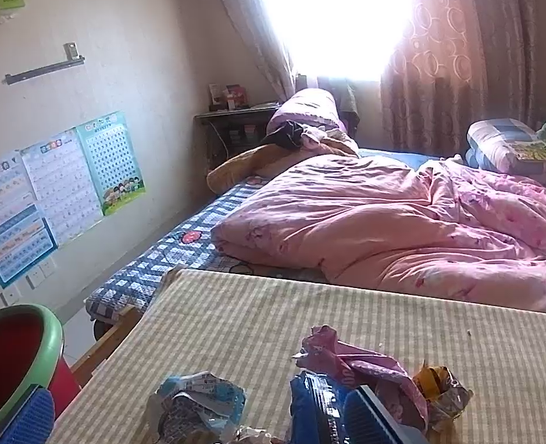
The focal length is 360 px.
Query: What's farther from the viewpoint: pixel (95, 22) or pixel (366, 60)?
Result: Pixel (366, 60).
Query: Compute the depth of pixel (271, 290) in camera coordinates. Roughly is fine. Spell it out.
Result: Forty-two centimetres.
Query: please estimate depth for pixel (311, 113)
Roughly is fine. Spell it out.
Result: Two hundred thirty-four centimetres.
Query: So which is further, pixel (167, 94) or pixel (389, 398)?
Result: Pixel (167, 94).
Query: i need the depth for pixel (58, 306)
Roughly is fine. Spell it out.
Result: One hundred sixty-six centimetres.
